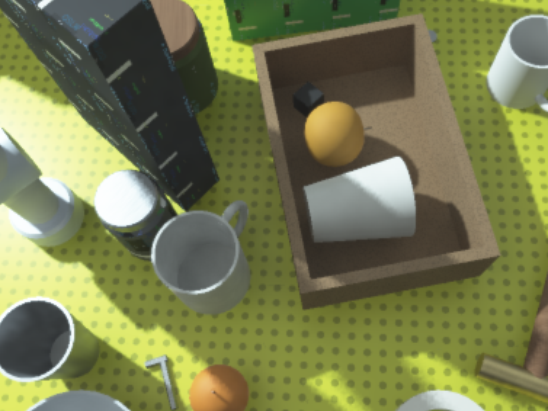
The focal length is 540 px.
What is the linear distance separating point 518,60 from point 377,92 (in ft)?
0.540

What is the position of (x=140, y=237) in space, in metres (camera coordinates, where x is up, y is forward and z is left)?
(-0.033, 0.554, 0.135)

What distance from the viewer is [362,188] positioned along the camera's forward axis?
1.810 ft

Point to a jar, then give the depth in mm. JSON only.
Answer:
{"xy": [133, 209], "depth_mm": 539}

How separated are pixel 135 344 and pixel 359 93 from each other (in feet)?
1.330

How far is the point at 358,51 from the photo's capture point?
2.188 feet

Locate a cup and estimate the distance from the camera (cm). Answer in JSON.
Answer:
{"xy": [362, 204], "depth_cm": 54.8}

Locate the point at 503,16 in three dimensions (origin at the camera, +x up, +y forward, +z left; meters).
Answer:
(0.245, 0.726, -0.301)

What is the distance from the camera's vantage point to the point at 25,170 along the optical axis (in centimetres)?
53.4

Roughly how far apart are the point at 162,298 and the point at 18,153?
20.9 cm

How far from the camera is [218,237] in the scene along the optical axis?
604mm

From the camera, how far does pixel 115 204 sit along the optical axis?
543 mm

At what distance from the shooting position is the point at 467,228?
57.0cm

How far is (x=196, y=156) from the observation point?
586mm

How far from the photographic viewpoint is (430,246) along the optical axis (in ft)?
1.986
